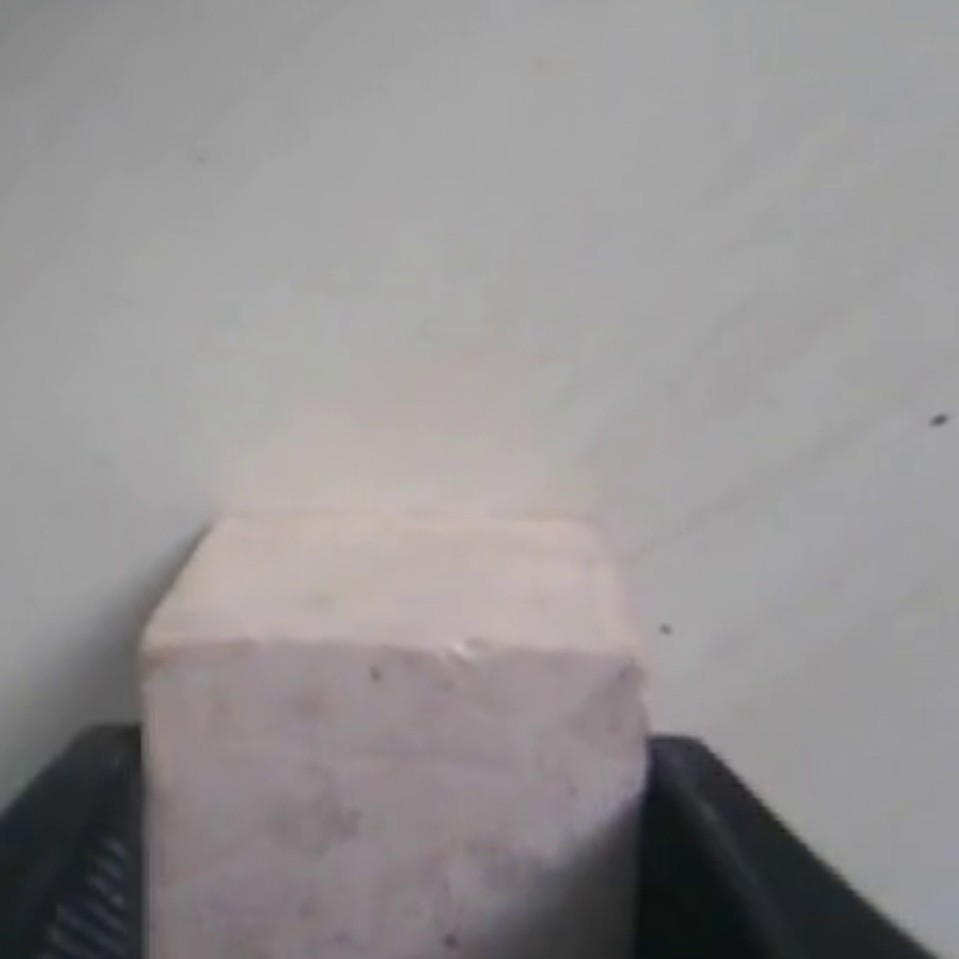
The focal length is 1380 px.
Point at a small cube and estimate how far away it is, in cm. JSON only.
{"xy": [399, 709], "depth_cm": 10.6}
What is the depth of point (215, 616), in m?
0.11
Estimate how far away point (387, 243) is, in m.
0.14
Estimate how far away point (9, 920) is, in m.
0.08
